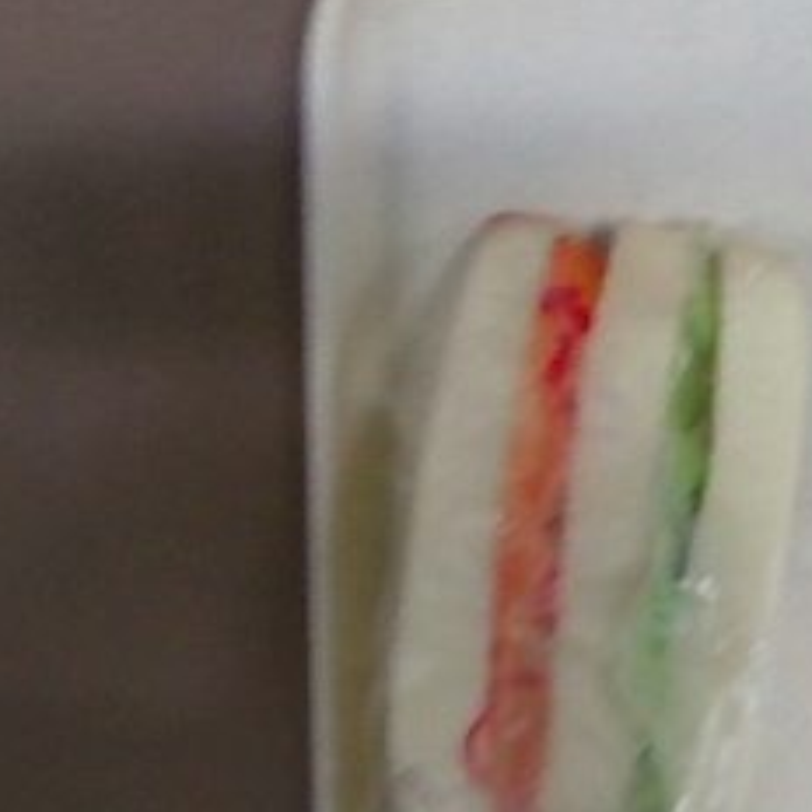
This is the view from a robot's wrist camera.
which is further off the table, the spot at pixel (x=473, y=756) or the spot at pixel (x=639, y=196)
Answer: the spot at pixel (x=473, y=756)
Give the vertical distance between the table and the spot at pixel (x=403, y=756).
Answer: 3.2 inches
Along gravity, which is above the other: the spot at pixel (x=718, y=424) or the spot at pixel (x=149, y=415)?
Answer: the spot at pixel (x=718, y=424)
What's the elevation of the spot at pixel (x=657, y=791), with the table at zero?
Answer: 3.3 inches
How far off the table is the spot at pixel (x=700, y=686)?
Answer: 3.1 inches
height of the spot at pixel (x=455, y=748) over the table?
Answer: 3.2 inches
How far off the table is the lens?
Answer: 8.3 inches
